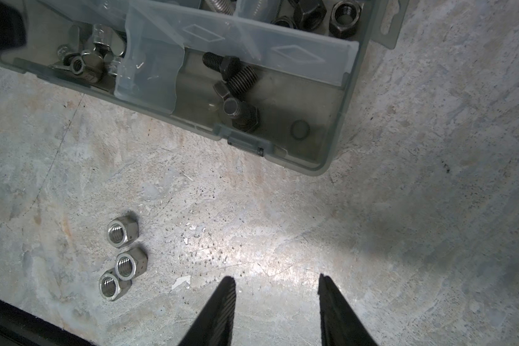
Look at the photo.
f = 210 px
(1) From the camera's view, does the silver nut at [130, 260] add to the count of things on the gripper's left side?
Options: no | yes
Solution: yes
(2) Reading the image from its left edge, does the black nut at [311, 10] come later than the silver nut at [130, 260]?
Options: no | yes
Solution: yes
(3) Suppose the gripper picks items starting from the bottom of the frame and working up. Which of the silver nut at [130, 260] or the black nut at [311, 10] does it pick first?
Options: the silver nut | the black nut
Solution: the silver nut
